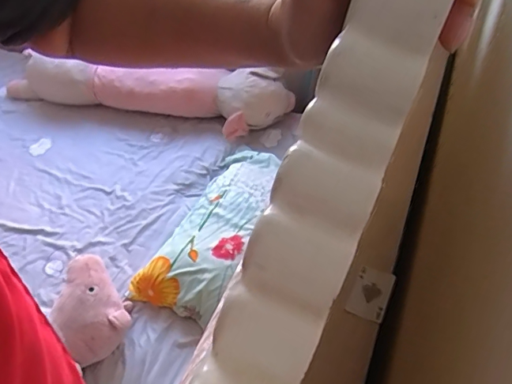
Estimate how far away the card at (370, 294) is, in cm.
69.3
